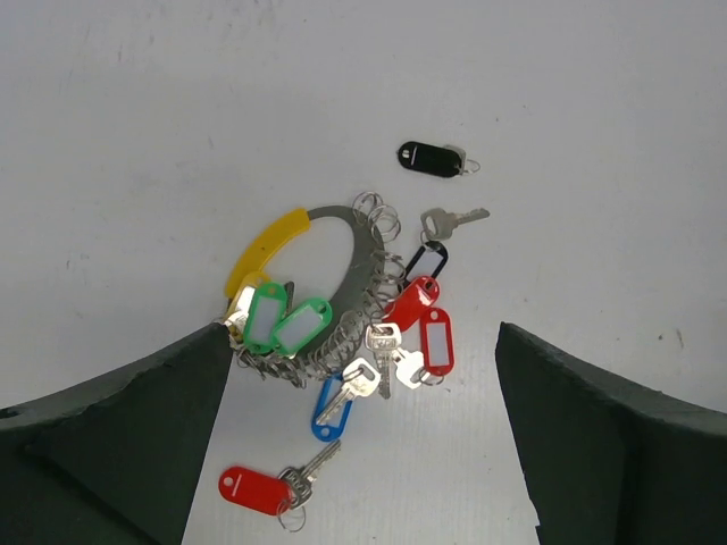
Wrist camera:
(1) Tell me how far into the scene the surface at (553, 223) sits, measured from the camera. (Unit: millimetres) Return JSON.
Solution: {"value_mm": 344}
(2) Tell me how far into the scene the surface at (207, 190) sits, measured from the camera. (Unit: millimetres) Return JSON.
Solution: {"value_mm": 319}
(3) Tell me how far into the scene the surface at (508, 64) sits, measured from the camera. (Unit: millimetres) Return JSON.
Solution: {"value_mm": 363}
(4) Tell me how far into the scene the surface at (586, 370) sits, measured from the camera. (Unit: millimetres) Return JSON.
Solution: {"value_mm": 101}
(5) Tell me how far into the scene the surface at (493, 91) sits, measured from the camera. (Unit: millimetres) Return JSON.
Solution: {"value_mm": 358}
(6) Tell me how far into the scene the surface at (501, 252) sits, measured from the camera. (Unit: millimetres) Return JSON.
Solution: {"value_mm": 336}
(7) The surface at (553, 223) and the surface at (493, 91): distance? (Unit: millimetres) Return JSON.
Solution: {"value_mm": 117}
